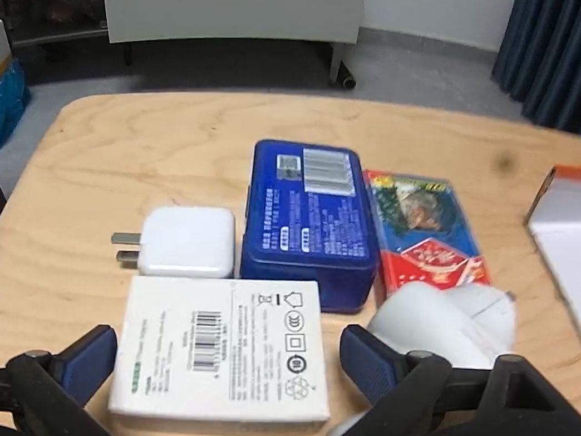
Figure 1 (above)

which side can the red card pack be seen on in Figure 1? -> right
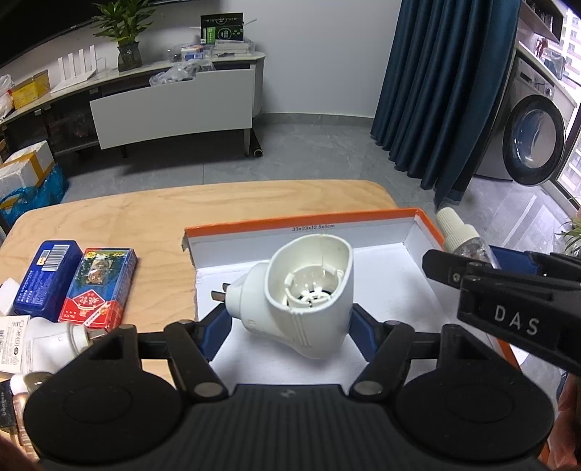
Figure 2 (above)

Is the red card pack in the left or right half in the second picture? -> left
